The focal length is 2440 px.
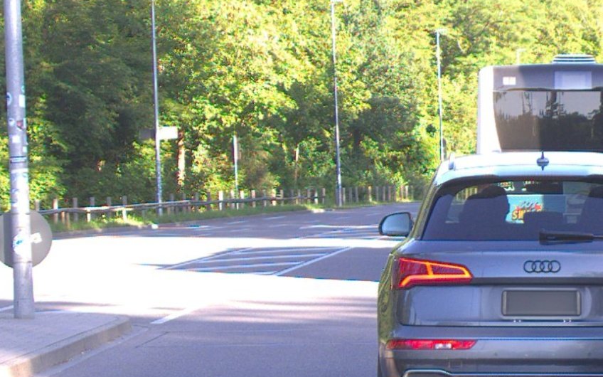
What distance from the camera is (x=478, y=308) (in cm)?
1264

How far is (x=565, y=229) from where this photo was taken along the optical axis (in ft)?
41.9

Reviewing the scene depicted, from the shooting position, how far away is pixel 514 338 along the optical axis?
12569mm

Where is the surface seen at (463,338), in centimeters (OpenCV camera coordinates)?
(84, 77, 1261)

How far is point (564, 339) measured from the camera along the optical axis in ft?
40.9

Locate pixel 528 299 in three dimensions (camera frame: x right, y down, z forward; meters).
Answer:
(1.17, 0.57, 12.56)

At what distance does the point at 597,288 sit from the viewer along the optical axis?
12.6 m

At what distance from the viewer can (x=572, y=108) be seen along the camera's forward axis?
31.0 meters

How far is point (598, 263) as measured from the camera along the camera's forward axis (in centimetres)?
1251

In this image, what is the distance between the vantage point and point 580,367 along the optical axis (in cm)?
1246

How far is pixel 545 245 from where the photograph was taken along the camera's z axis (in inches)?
499
